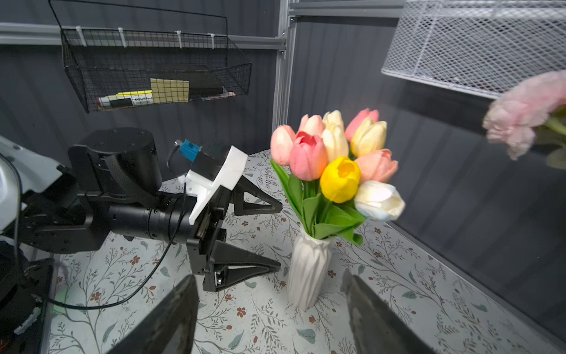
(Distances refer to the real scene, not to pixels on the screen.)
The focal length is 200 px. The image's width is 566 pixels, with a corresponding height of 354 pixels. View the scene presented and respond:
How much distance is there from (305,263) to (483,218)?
0.397 meters

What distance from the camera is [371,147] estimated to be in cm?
20.2

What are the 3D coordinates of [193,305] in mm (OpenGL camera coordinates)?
(-37, -56, -91)

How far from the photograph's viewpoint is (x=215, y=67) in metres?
0.607

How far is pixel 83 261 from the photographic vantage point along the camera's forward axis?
41.6 cm

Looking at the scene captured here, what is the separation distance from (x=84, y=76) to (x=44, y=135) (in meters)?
0.164

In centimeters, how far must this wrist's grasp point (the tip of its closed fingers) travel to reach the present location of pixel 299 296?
29.7

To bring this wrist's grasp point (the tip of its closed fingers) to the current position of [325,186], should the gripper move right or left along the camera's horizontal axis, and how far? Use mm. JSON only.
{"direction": "right", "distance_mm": 45}

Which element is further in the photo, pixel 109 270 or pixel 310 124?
pixel 109 270

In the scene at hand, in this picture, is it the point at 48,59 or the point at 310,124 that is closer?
the point at 310,124

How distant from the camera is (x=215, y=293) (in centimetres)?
38.4

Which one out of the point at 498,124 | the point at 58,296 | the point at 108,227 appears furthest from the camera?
the point at 58,296

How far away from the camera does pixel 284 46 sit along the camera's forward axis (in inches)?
27.38

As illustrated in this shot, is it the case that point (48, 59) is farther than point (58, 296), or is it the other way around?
point (48, 59)

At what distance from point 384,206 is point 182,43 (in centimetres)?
60.0

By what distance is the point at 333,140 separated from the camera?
0.619ft

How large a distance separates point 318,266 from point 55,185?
0.334 meters

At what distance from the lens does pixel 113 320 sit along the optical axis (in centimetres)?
34.0

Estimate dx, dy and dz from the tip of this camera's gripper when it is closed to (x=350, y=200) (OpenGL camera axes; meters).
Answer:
(0.073, 0.026, -0.097)

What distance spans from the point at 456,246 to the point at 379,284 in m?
0.213

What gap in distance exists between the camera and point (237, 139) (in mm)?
781

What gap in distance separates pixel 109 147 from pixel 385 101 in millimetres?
558

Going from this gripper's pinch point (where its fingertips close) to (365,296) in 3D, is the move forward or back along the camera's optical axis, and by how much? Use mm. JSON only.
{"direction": "back", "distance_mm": 19}

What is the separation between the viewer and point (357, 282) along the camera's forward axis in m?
0.084

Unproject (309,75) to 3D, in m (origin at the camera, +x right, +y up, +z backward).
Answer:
(0.119, 0.312, -0.676)

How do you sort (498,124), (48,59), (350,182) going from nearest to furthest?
(350,182) < (498,124) < (48,59)

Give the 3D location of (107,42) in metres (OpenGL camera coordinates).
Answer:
(-0.371, 0.273, -0.441)
